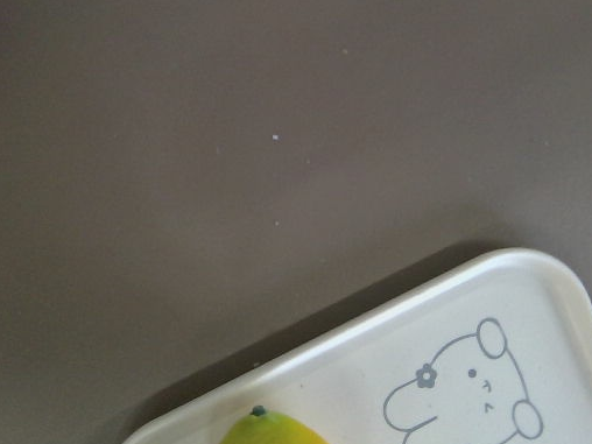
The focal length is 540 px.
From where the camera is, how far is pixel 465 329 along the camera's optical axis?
23.8 cm

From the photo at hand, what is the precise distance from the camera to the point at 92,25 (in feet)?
0.714

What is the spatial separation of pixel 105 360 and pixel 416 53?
18.4 centimetres

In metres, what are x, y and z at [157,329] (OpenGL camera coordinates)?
(-0.058, -0.045, -0.230)

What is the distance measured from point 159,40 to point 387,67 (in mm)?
95

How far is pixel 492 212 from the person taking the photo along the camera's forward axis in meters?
0.236

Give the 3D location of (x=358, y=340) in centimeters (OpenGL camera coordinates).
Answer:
(2.7, -5.1, -23.5)

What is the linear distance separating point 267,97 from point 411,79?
6.2cm

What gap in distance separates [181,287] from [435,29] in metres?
0.153

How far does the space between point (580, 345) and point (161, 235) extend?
0.190 m

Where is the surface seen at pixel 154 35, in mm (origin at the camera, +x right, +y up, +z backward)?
(-58, 76, -220)

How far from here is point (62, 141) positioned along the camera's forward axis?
0.221m

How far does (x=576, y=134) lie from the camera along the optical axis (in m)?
0.235

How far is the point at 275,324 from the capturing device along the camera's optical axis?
0.233m

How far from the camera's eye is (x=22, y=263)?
0.735 ft

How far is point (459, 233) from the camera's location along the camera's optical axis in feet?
0.773

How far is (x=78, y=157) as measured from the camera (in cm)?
22.2

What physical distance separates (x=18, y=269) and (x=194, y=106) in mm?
98
